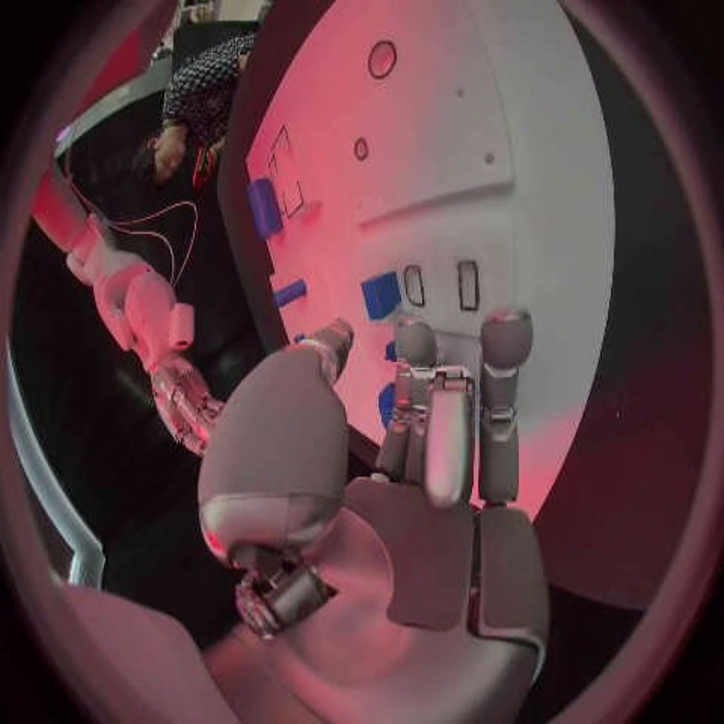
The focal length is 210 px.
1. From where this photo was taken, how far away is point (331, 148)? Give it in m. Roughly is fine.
Looks like 0.13 m.
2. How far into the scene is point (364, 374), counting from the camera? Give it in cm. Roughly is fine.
Roughly 24 cm from the viewpoint.
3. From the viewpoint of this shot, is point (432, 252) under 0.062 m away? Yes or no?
no
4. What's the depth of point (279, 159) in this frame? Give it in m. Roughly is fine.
Its depth is about 0.16 m.
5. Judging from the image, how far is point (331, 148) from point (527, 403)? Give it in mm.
About 211 mm apart.
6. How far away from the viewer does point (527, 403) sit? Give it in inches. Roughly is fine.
That's 4 in.
